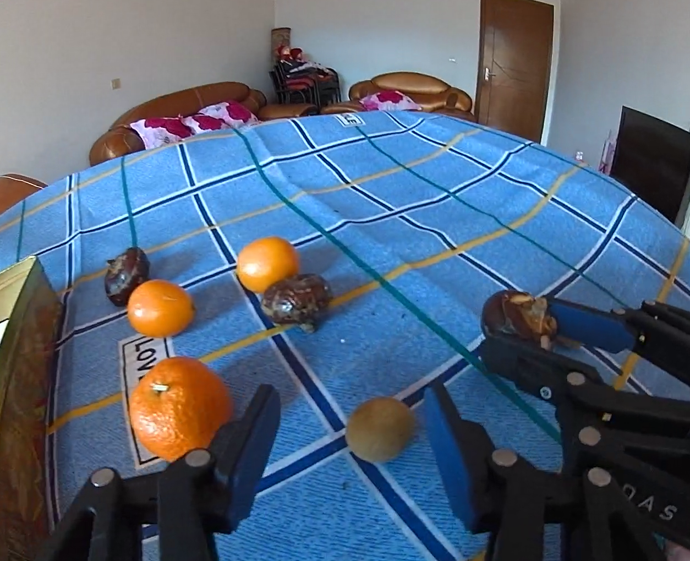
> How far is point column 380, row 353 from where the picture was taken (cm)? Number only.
17.5
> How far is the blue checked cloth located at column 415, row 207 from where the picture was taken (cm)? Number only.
31.9
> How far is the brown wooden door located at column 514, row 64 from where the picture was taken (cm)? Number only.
303.0
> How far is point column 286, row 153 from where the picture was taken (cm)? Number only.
38.5
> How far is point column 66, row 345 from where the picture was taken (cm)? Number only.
17.7
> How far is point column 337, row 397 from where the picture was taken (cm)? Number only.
15.2
